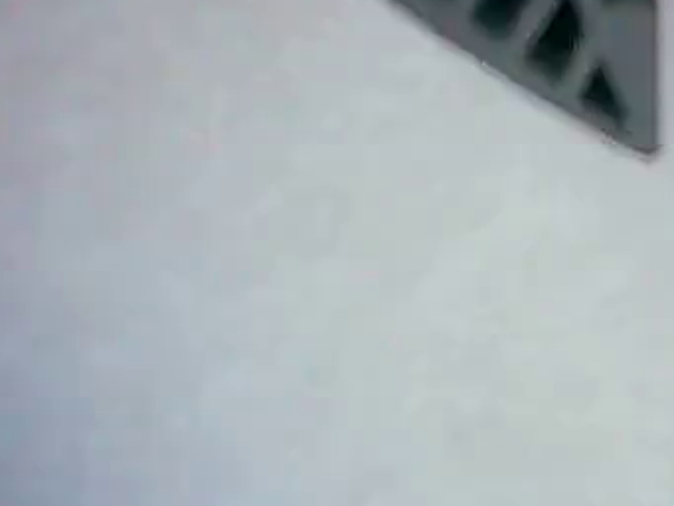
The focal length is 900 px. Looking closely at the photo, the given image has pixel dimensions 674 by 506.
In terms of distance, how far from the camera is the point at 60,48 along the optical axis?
21.0 cm

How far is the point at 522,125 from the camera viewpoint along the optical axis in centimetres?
20.1

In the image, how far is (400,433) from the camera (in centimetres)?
17.2

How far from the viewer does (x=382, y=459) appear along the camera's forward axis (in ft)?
0.56

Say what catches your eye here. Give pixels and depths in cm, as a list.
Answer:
- white paper [271, 453]: 17.0 cm

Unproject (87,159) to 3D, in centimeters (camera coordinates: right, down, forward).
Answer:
(-5.3, -2.0, 19.7)

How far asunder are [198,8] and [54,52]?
34 millimetres

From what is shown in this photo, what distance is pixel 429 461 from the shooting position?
17.0 centimetres

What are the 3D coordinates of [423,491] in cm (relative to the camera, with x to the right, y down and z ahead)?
(1.6, 4.5, 16.7)

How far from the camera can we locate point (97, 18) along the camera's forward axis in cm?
21.3

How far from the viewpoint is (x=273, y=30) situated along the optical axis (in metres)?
0.21

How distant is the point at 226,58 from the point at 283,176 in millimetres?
33

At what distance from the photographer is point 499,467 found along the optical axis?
0.555 ft

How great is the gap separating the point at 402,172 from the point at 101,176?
6.4 centimetres

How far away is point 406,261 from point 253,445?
0.161 ft
